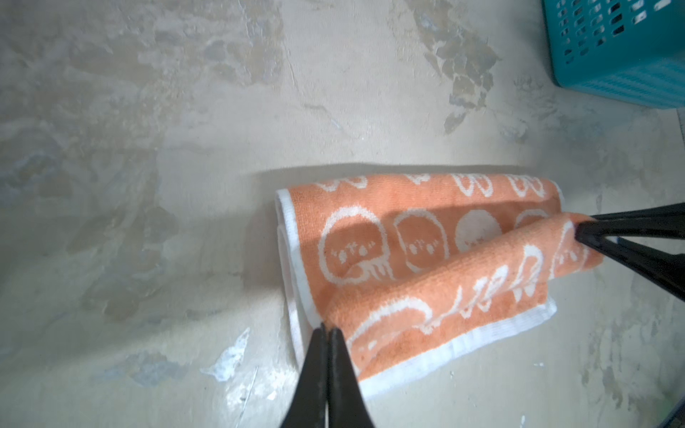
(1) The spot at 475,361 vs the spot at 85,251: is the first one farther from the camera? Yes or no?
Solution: Yes.
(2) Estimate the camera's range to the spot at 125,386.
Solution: 12.3 cm.
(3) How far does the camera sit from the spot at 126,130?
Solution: 13.3 cm.
